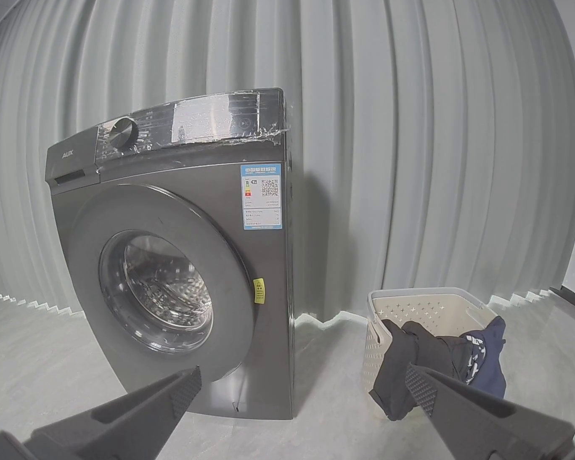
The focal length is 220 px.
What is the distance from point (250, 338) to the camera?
1.238 ft

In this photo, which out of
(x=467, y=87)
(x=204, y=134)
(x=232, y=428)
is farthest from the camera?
(x=467, y=87)

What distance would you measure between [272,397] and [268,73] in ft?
3.65

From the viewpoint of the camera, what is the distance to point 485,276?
3.218 ft

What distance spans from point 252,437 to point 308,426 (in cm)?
17.3

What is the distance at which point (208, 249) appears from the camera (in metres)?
0.35

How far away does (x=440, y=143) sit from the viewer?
0.87 metres

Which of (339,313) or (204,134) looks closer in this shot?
(204,134)

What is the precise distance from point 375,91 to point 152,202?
91.8 centimetres

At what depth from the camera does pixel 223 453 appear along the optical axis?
1.343 feet

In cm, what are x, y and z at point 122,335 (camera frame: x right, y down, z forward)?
(-42.0, 25.0, 43.4)

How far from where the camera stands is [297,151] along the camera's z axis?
889 mm

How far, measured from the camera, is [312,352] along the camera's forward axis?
2.709 feet

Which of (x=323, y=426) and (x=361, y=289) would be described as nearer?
(x=323, y=426)

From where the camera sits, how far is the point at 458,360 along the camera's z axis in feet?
1.20

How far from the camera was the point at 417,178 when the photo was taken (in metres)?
0.86

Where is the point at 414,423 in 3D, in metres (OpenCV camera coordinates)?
(0.390, 0.586, 0.448)

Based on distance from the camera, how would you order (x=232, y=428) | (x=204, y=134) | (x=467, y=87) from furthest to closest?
1. (x=467, y=87)
2. (x=232, y=428)
3. (x=204, y=134)

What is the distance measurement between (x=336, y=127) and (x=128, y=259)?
2.703 feet

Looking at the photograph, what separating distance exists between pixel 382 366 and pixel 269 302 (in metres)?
0.32

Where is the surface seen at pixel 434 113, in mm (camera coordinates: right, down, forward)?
(656, -556, 831)

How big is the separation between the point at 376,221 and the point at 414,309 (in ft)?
1.34

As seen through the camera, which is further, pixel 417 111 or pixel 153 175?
pixel 417 111
